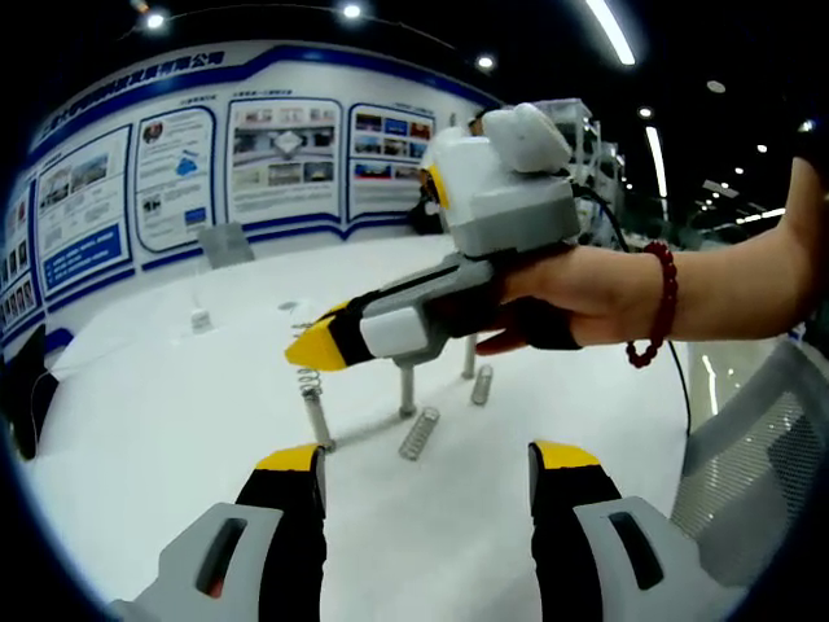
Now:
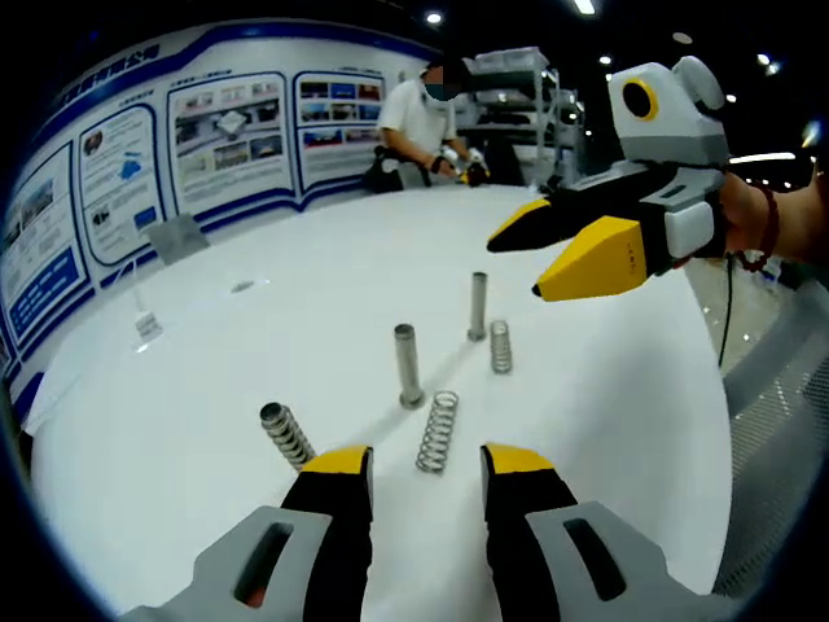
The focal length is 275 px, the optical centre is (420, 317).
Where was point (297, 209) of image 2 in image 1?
[341, 236]
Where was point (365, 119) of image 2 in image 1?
[415, 158]
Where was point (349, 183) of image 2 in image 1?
[393, 218]
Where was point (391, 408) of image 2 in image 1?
[391, 415]
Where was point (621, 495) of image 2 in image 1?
hidden
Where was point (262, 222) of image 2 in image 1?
[306, 243]
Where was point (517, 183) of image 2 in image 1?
hidden
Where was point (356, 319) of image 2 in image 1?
hidden
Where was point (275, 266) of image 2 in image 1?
[317, 292]
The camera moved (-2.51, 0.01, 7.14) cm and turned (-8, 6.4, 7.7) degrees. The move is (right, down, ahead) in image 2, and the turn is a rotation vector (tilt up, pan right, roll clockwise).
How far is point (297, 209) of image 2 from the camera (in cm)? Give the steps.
Same point in image 1: (341, 236)
Lens distortion: too large to triangulate
Estimated depth ≈ 198.9 cm
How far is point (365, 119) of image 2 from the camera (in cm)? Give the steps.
Same point in image 1: (415, 158)
Lens distortion: too large to triangulate
Estimated depth ≈ 205.6 cm
